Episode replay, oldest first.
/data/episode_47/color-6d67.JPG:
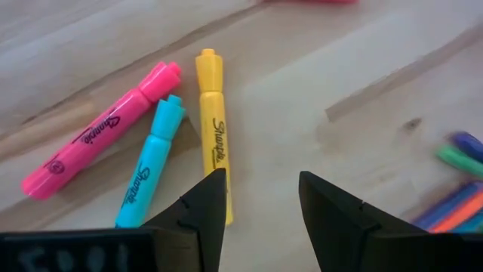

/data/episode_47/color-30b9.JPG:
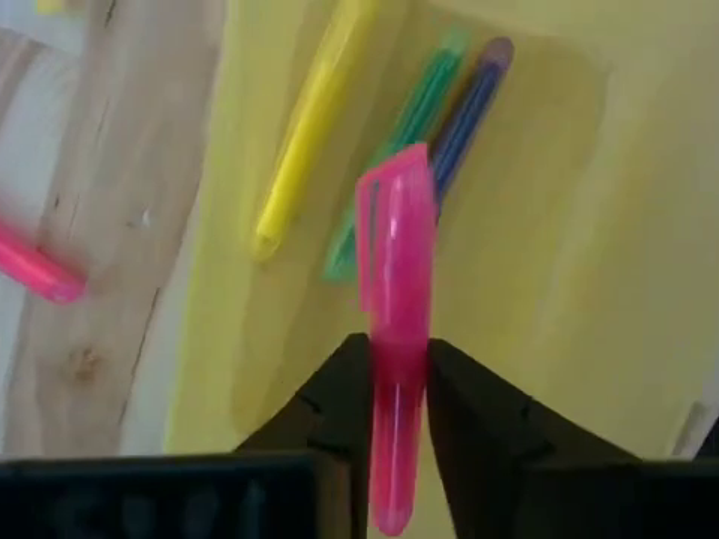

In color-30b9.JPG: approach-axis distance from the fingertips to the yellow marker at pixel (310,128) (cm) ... 6.0
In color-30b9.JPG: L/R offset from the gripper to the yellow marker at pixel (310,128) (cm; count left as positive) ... 2.5
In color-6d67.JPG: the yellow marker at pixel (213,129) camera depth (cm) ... 16.0
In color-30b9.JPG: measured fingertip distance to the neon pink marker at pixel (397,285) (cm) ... 2.1
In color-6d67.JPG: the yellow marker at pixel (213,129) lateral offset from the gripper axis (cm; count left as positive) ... 3.0
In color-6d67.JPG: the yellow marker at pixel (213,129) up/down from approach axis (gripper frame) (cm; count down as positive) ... -0.7
